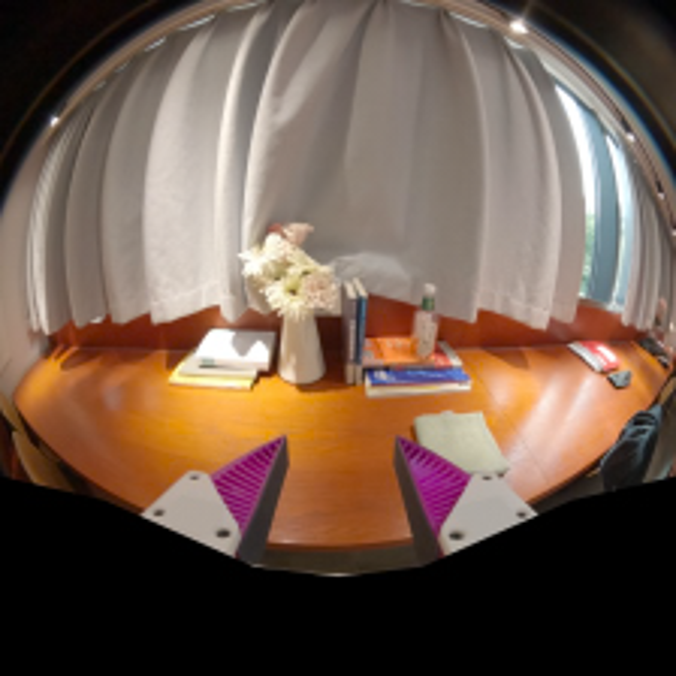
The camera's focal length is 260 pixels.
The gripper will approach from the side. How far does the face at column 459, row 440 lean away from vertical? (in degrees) 88°
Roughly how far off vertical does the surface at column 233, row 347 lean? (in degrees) 82°
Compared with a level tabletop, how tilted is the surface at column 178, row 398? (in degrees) 0°
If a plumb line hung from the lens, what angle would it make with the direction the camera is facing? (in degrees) 62°
